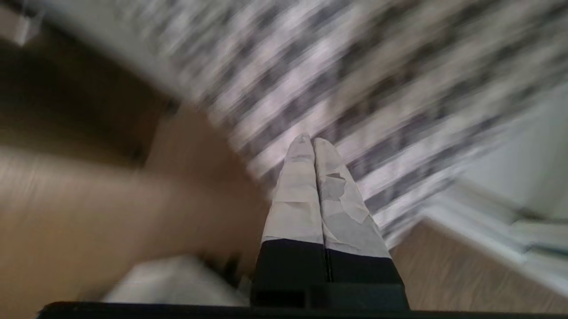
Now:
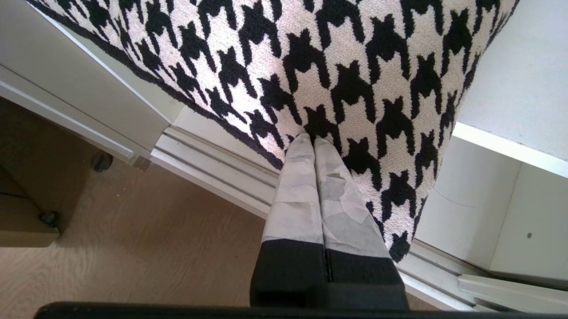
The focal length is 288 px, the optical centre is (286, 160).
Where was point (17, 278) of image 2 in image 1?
[110, 201]
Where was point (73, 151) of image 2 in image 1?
[147, 96]
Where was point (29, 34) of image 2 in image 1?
out of view
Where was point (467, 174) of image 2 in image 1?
[536, 123]
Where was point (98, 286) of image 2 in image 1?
[172, 213]
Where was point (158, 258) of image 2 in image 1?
[221, 192]
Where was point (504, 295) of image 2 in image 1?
[562, 237]
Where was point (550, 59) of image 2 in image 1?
out of view
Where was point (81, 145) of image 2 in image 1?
[153, 91]
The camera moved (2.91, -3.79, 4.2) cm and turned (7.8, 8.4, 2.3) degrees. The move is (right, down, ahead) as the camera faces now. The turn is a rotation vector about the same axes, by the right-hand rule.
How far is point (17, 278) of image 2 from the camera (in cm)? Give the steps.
Same point in image 1: (110, 201)
Lens distortion: small
With the camera's turn undone = (110, 201) rotated by (-7.8, -8.4, -2.3) degrees = (41, 258)
Parallax in x = 41 - 17 = 24 px
Pixels from centre = 41 - 286 = -245 px
Depth = (focal length · move right - pixels from centre · move ahead) / parallax = (288 · 2.91 - (-245) · 4.2) / 24 = (838.08 - (-1029)) / 24 = 1867.08 / 24 = 77.8 cm
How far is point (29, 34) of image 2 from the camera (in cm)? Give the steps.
Same point in image 1: out of view, so can't triangulate
Estimated depth ≈ 38.5 cm
